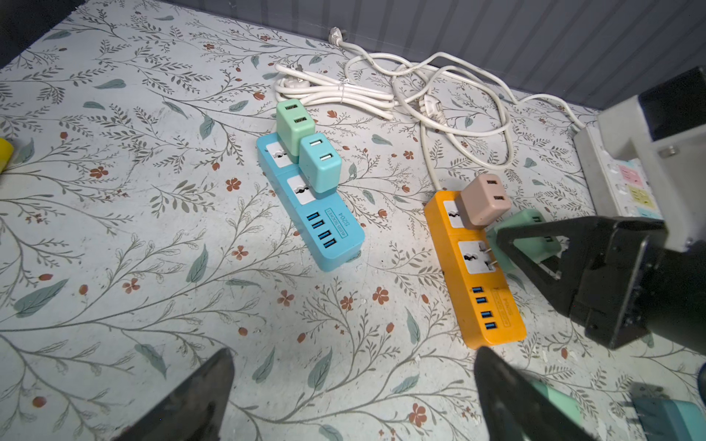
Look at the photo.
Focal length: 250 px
**Question:** From the camera's perspective, if the gripper moves sideways to knock the beige plug aside, is the gripper side closest to the beige plug its right or left?
**Answer:** right

**Question:** In photo terms, if a rope tied to the beige plug is pulled rightwards, does the beige plug move toward the centre or away from the centre?
**Answer:** away from the centre

**Question:** If the photo were rotated a quarter turn clockwise, would the orange power strip end up nearer the top or bottom?
**Answer:** bottom

**Question:** Seen from the wrist camera, if a straight sideways move brings the gripper against the orange power strip, which side of the orange power strip, left or right, gets touched?
**Answer:** left

